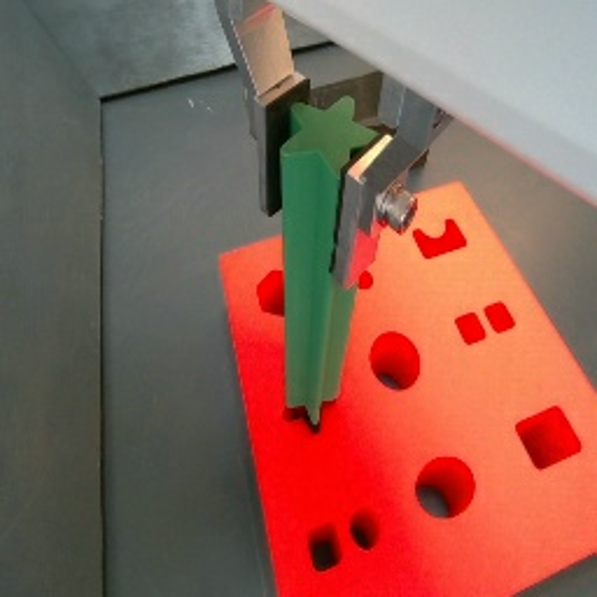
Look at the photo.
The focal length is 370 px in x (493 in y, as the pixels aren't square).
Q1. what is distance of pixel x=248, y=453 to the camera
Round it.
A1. approximately 0.28 meters

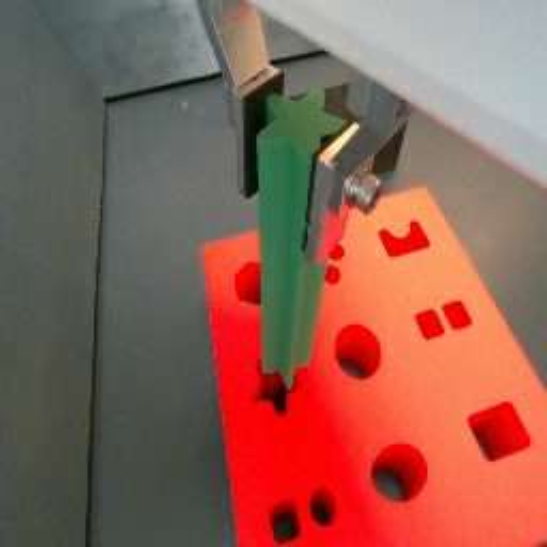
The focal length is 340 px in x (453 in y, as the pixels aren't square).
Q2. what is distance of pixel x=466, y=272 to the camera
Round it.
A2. approximately 0.28 meters

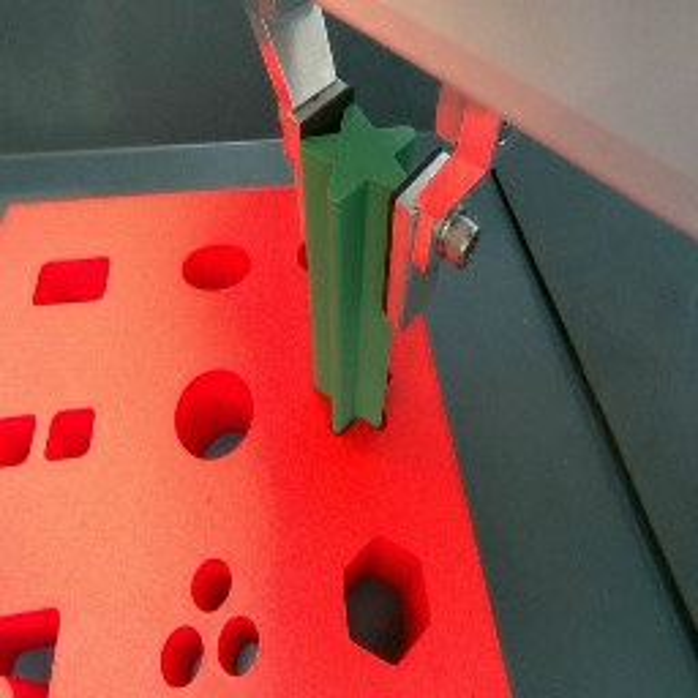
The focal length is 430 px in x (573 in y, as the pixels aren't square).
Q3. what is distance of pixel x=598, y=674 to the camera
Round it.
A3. approximately 0.20 meters

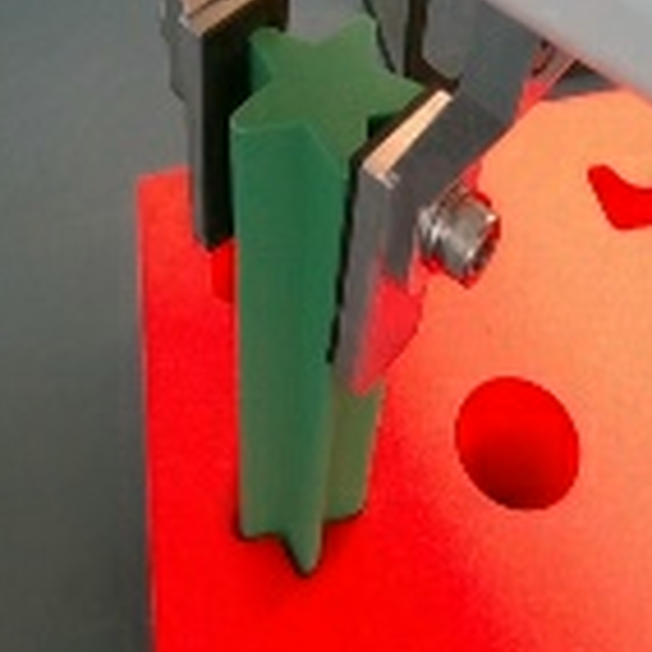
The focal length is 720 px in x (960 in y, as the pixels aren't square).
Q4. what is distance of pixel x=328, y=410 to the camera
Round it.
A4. approximately 0.15 meters

